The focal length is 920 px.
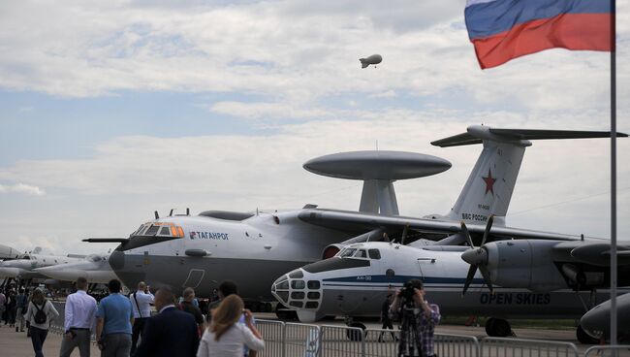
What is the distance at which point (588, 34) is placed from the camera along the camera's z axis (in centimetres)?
1067

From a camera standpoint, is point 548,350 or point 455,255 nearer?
point 548,350

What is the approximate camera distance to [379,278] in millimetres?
21656

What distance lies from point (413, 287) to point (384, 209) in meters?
27.9

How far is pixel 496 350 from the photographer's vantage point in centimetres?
986

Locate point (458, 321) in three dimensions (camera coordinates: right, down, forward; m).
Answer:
(5.27, 5.23, 33.50)

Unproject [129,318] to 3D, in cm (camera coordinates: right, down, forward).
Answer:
(-240, 181, 1184)

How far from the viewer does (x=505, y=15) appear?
11219 mm

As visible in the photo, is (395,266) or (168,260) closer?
(395,266)

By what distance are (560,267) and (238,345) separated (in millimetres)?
15098

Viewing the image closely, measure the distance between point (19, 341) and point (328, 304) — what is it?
25.8 feet

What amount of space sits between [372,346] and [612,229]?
11.1 feet

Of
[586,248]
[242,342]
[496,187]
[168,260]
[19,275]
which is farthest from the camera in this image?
[19,275]

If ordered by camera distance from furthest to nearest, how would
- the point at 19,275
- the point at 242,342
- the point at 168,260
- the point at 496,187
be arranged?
the point at 19,275 > the point at 496,187 > the point at 168,260 > the point at 242,342

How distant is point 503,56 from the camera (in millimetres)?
11148

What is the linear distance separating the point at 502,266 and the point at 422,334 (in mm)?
11004

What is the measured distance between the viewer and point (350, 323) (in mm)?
21469

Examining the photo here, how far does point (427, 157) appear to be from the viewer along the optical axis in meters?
33.2

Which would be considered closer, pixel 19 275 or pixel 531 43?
pixel 531 43

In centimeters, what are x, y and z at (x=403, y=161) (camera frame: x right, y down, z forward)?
(324, -62, 3341)

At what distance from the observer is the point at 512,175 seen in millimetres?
34250

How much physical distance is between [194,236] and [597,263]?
1245cm

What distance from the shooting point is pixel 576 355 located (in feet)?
29.3
